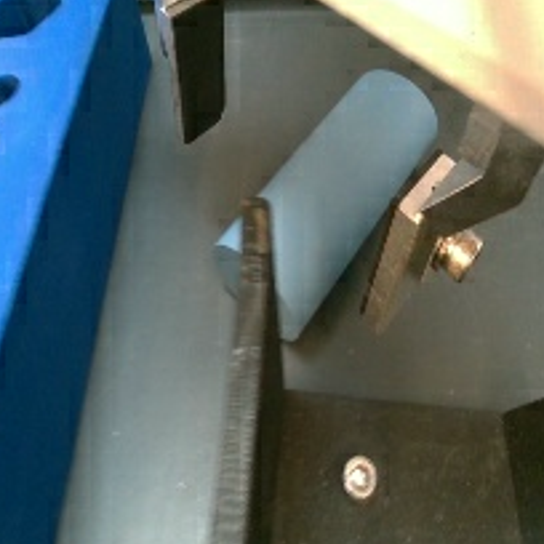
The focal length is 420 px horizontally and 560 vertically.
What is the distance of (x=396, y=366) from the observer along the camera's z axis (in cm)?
15.3

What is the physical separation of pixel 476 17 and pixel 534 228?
0.457 ft

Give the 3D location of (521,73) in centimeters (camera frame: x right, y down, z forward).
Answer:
(3.7, -2.2, 6.3)

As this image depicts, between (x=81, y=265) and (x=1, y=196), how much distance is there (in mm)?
33

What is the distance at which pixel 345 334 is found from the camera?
161 mm

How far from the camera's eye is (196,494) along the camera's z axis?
0.14 metres

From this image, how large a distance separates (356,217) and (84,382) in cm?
11.4

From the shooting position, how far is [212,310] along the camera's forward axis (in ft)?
0.56

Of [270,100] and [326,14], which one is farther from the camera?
[326,14]

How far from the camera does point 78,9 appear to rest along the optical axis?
0.651 feet

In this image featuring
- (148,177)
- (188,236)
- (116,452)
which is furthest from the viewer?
(148,177)

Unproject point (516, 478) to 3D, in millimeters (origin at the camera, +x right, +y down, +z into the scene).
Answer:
(72, 46, 125)

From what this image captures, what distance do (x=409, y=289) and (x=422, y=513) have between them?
50 millimetres

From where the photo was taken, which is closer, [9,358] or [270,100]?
[9,358]

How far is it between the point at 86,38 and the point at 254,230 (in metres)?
0.14

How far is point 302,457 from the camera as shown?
0.13 metres

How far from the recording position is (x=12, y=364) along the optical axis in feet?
0.38

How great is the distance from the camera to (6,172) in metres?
0.14

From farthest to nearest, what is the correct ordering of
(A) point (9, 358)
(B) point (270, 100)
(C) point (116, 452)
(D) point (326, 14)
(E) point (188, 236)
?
(D) point (326, 14) > (B) point (270, 100) > (E) point (188, 236) > (C) point (116, 452) > (A) point (9, 358)

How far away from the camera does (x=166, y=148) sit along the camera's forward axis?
0.22m

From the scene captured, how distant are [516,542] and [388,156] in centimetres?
10.8

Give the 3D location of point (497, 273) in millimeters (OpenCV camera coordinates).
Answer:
(90, 0, 169)

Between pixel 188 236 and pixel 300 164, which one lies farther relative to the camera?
pixel 188 236
